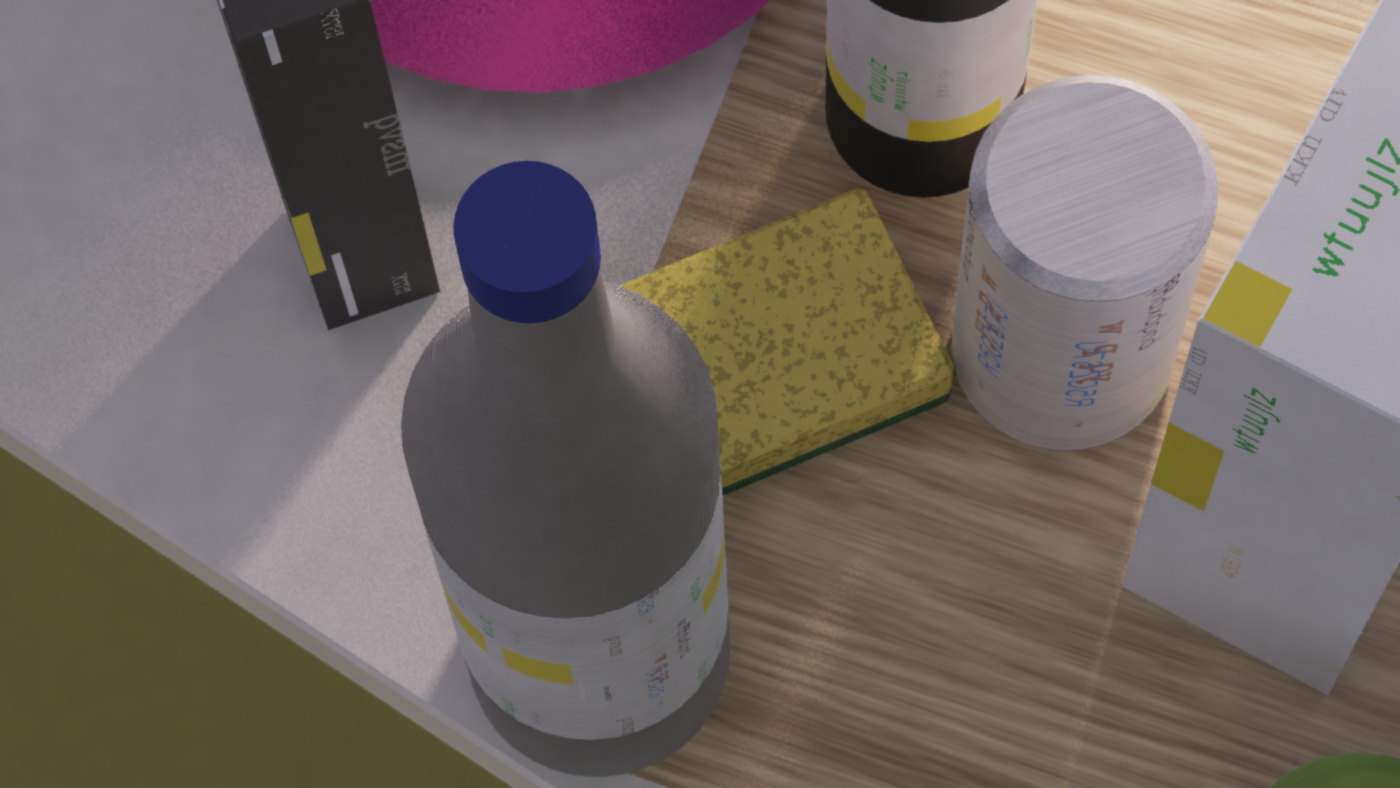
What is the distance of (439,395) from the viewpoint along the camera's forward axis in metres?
0.801

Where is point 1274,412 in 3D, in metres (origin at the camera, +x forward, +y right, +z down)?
(0.837, 0.139, 0.004)

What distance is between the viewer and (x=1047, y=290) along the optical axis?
0.910 metres

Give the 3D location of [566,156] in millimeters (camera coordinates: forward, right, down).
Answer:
(1058, -41, -73)

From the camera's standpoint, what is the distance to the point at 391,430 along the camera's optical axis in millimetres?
1027

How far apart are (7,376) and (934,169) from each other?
0.285 meters

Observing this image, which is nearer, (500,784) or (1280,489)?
(1280,489)

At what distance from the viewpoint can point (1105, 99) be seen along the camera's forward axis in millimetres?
926

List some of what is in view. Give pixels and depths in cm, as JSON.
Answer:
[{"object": "can", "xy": [1080, 260], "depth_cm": 90.9}]

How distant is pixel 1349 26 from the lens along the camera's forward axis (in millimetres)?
1068

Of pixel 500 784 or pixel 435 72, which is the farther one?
pixel 500 784

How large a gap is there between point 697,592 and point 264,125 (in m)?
0.168

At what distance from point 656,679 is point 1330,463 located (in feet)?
0.620

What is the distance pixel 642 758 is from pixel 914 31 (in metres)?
0.218

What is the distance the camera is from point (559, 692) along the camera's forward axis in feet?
2.980

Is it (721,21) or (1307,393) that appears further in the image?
(721,21)

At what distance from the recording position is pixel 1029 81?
1.063 meters

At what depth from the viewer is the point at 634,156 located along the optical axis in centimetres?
105.8
